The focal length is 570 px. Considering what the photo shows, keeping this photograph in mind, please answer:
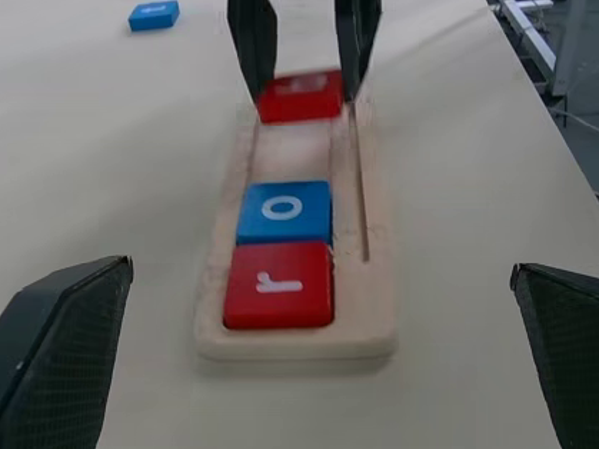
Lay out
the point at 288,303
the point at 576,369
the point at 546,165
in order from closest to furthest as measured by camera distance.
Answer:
the point at 576,369 → the point at 288,303 → the point at 546,165

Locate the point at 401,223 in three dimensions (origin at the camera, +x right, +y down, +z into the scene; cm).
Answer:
(4.0, 0.0, 22.4)

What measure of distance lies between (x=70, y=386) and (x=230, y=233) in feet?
0.468

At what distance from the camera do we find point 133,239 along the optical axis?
0.233 m

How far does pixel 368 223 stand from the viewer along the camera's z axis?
0.209 metres

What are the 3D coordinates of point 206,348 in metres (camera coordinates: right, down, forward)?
(-0.030, 0.040, 0.179)

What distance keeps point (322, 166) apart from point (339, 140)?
0.020m

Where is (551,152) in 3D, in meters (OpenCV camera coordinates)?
(0.110, -0.031, 0.250)

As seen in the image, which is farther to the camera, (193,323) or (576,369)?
(193,323)

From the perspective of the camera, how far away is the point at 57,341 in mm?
68

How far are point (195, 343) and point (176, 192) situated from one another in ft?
0.301

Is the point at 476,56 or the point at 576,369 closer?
the point at 576,369

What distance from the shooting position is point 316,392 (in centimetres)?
17.2

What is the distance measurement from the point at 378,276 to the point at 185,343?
0.069 meters

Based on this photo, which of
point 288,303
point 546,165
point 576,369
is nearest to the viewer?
point 576,369

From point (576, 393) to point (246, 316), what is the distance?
10.8 cm

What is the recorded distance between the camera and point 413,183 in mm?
243

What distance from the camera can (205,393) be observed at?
17.5cm

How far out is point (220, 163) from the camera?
0.267m

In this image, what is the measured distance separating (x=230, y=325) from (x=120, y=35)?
1.022ft

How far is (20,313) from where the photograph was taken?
0.070 meters

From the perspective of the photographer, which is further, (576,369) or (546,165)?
(546,165)

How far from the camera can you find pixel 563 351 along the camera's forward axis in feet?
0.286
